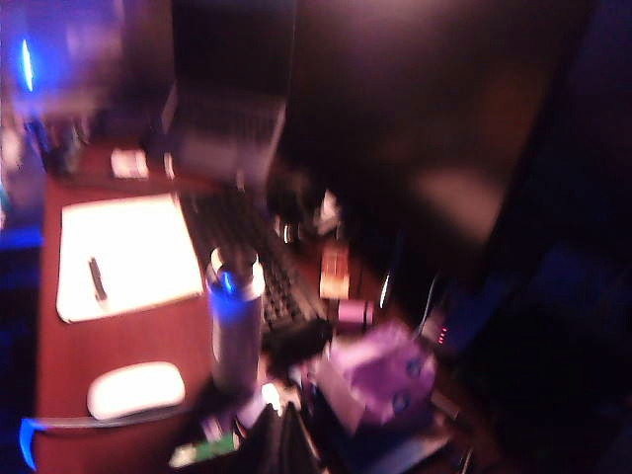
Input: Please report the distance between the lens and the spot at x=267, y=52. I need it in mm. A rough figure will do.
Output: 1111 millimetres
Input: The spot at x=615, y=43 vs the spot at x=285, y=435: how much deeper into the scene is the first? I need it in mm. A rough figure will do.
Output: 754 millimetres
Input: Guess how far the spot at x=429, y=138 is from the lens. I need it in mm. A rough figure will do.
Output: 666 millimetres
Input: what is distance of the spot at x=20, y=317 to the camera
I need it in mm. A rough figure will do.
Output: 1006 millimetres
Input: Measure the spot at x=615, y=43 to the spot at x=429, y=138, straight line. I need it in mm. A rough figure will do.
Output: 478 millimetres
